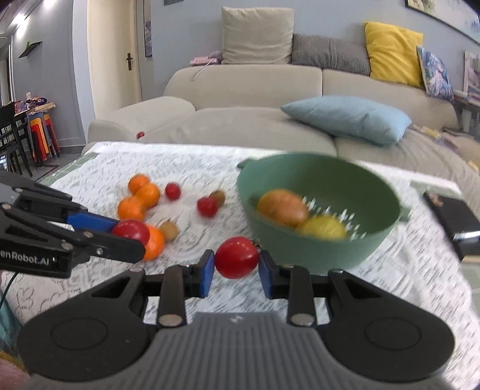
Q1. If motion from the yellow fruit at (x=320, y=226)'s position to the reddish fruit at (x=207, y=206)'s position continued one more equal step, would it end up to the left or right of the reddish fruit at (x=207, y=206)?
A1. Left.

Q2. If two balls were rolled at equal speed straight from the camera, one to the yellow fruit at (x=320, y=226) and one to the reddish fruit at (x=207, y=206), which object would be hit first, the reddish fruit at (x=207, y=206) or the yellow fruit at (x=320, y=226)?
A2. The yellow fruit.

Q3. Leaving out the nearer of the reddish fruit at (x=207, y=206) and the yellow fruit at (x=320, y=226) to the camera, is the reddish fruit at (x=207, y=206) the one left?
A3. Yes.

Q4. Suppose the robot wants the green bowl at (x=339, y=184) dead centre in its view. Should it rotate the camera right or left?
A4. Right.

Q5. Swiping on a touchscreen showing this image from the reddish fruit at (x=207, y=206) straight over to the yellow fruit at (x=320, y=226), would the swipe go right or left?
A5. Right.

